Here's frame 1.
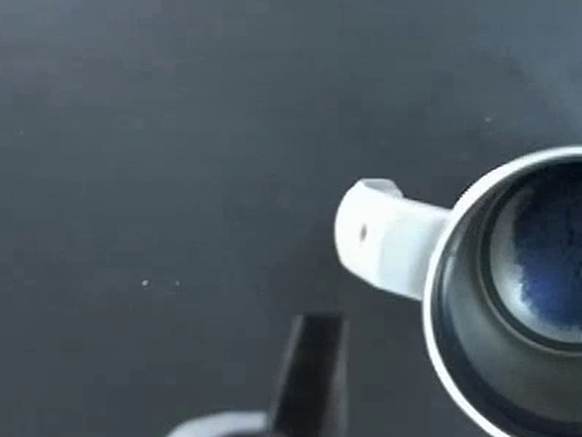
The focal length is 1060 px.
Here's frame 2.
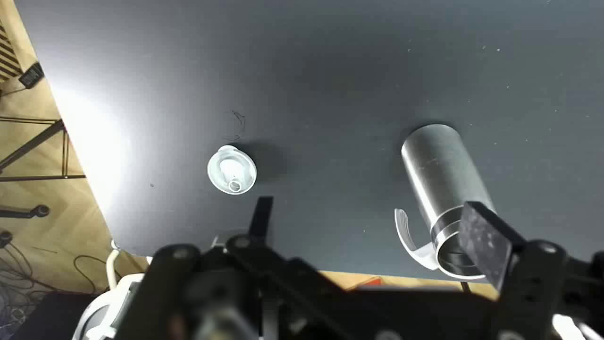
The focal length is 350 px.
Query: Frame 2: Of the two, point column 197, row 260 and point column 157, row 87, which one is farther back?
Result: point column 157, row 87
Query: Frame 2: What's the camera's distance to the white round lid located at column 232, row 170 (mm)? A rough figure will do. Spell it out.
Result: six hundred twenty-four millimetres
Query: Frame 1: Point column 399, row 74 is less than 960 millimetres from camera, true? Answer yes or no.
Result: yes
